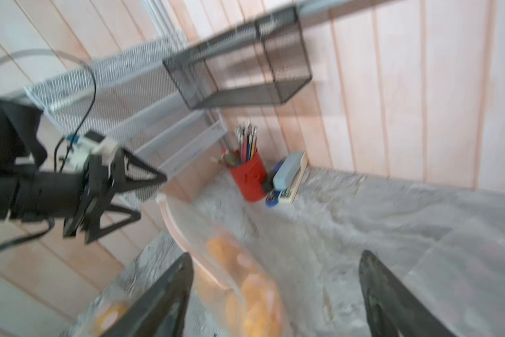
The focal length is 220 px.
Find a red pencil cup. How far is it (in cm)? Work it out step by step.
Location: (248, 174)
Endpoints: (237, 186), (265, 170)
Apparent span = √((265 − 237)² + (186 − 170)²) = 32 px
Physical span ≈ 8.4 cm
Depth = focal length × physical span ÷ apparent span = 220 × 8.4 ÷ 32 = 57.8 cm
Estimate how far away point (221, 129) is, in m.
0.718
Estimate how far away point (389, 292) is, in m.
0.071
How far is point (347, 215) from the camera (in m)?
0.462
